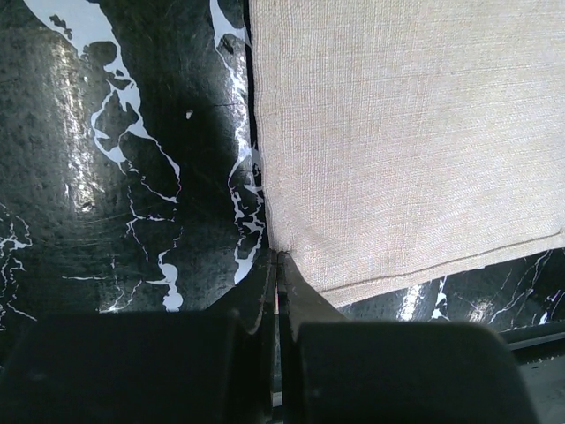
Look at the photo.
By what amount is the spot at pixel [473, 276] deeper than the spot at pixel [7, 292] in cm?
8.3 cm

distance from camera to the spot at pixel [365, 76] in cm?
13.5 cm

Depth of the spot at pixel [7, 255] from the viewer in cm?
12.5 cm

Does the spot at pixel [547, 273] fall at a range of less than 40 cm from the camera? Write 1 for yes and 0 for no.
1

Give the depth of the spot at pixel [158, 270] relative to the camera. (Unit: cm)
14.6 cm

